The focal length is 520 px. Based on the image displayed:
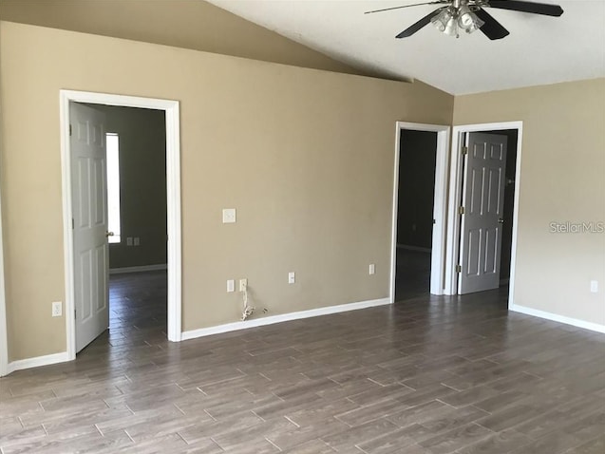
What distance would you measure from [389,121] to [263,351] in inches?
115

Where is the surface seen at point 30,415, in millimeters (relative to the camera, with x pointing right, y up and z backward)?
(-1653, -1147, -3164)

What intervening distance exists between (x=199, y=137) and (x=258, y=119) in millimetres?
626

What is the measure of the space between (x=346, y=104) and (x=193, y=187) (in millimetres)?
1896

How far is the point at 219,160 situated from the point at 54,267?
1631 mm

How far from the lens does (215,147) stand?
4.65m

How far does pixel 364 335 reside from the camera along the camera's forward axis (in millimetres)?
4872

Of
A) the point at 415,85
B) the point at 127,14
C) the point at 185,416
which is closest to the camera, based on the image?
the point at 185,416

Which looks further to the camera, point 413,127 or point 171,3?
point 413,127

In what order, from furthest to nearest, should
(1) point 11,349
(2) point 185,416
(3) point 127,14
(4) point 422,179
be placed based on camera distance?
(4) point 422,179, (3) point 127,14, (1) point 11,349, (2) point 185,416

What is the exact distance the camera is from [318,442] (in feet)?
9.60

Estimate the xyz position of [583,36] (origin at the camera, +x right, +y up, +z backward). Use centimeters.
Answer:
(227, 154, -420)

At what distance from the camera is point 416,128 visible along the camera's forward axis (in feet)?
19.7

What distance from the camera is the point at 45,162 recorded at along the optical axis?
12.6ft

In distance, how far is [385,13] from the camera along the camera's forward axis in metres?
4.36

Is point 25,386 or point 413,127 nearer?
point 25,386

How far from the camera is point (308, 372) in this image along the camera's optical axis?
3.95 metres

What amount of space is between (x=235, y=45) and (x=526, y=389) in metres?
4.02

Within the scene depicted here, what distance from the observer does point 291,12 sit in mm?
4765

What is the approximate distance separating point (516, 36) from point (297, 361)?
327cm

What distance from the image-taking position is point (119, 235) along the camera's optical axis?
25.2 feet

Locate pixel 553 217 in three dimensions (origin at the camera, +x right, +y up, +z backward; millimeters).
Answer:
(2628, 105, -5456)

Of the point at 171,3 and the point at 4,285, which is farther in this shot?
the point at 171,3
